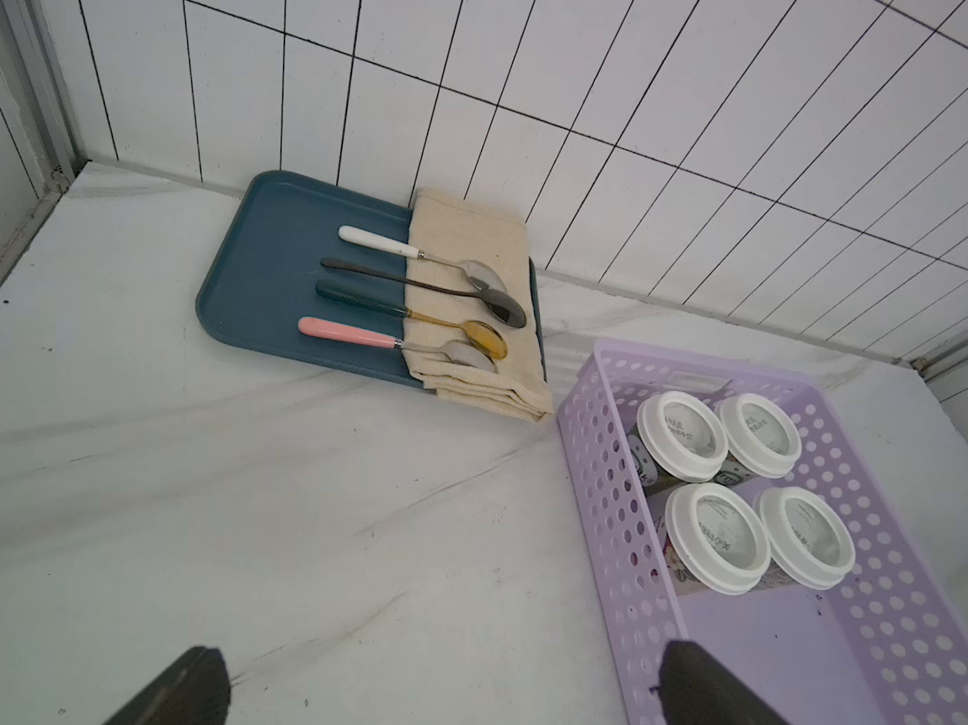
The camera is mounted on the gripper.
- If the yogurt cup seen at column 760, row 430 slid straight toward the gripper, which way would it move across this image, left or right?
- Left.
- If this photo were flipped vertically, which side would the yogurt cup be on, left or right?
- Right.
